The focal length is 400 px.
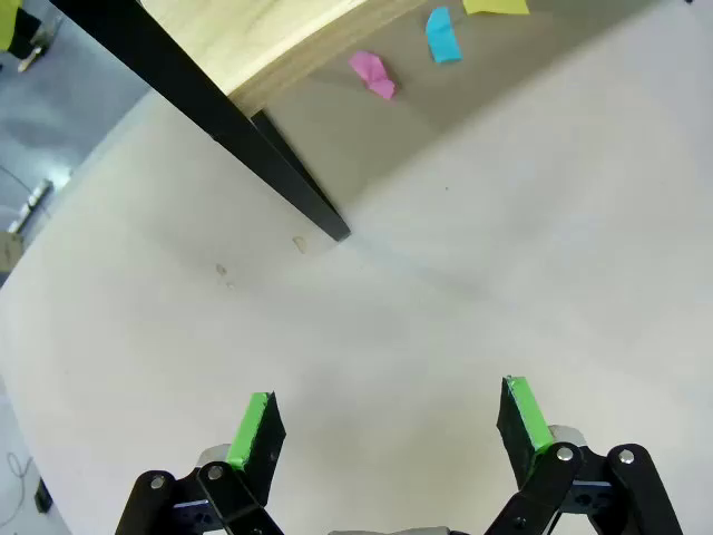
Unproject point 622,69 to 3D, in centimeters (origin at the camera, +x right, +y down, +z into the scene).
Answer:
(19.5, -15.4, 23.2)

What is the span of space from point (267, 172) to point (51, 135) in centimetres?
216.8

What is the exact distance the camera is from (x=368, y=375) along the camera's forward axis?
241mm

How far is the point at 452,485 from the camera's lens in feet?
0.731

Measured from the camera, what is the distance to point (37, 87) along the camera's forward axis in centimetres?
157.9

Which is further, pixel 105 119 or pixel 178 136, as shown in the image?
pixel 105 119

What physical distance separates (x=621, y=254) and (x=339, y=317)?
0.185 meters

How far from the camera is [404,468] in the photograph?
23.0 cm

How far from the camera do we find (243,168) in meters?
0.273

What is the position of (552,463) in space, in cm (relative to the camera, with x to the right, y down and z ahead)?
(4.7, 4.6, 8.5)

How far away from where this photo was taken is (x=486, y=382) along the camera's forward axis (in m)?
0.228

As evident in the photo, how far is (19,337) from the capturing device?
1.002 ft

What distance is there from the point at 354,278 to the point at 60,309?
275mm

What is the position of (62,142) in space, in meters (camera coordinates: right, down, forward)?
(-1.441, -0.636, 1.490)

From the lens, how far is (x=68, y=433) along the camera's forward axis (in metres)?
0.280

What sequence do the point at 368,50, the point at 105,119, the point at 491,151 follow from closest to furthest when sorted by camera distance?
1. the point at 491,151
2. the point at 368,50
3. the point at 105,119

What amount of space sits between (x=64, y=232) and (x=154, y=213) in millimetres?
120

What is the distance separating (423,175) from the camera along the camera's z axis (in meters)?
0.250

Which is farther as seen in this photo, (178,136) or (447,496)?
(178,136)

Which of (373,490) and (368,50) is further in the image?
(368,50)

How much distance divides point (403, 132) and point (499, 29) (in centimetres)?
11.8

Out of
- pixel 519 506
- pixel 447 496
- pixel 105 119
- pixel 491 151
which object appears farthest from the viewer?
pixel 105 119

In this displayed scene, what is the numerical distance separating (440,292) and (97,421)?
0.970ft
